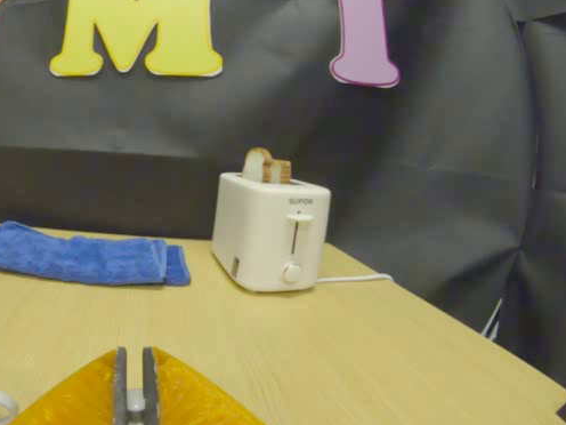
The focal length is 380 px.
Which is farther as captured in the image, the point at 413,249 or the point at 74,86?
the point at 413,249

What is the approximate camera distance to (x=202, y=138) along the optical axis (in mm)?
686

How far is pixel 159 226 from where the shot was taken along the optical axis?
72.3cm

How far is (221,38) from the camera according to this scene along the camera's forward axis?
657mm

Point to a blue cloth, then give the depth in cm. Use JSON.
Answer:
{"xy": [66, 254], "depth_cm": 48.4}

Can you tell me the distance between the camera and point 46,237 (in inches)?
20.58

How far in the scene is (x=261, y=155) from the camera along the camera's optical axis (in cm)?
58.0

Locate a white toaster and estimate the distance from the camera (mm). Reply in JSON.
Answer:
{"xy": [271, 230], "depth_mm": 481}

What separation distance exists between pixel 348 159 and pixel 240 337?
481 mm

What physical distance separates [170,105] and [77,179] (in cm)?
25.6

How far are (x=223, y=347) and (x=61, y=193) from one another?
0.55 m

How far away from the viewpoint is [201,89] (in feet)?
2.20

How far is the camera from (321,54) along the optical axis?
2.225 ft

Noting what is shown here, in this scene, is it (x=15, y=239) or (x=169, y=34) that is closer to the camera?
(x=15, y=239)

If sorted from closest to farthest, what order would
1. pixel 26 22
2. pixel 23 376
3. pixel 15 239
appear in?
pixel 23 376
pixel 15 239
pixel 26 22

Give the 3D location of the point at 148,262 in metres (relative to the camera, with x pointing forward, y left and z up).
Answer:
(0.507, 0.187, -0.080)

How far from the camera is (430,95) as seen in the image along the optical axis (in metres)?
0.72

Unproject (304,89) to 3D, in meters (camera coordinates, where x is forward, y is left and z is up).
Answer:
(0.691, -0.055, 0.258)

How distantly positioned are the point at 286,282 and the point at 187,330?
0.571 feet
